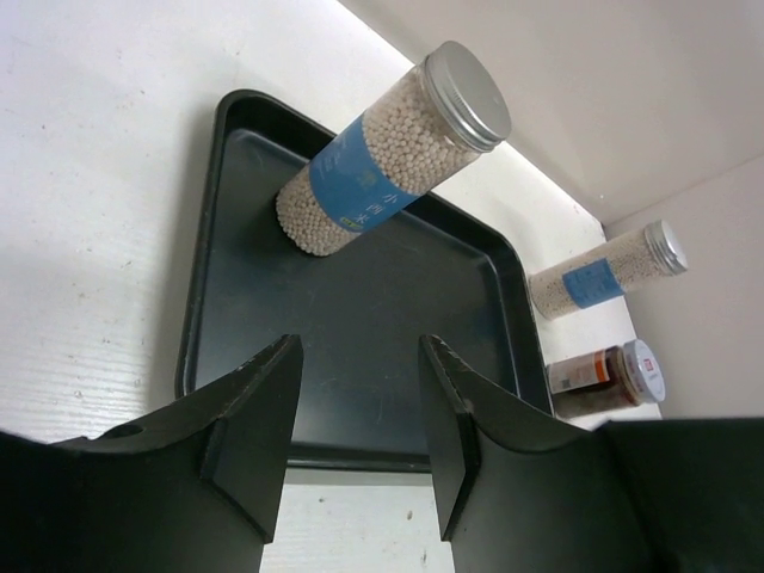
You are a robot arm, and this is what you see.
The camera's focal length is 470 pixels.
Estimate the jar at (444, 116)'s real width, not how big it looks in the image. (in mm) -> 55 mm
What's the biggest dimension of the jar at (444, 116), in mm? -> 154 mm
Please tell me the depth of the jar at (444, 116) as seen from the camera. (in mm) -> 227 mm
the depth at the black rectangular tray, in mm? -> 420 mm
